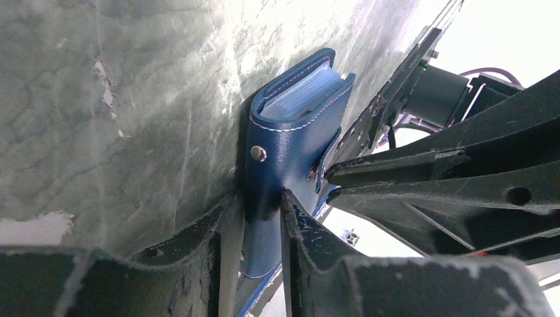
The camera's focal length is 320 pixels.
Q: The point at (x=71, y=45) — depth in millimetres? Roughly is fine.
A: 59
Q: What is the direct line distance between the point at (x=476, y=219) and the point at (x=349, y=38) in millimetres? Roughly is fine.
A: 118
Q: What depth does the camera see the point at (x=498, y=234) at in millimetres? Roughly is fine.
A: 157
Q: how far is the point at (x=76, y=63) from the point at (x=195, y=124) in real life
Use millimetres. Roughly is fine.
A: 43
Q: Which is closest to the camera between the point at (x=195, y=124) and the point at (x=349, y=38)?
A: point at (x=195, y=124)
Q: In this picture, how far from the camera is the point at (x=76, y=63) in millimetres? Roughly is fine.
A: 62
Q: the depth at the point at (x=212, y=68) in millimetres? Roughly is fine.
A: 96
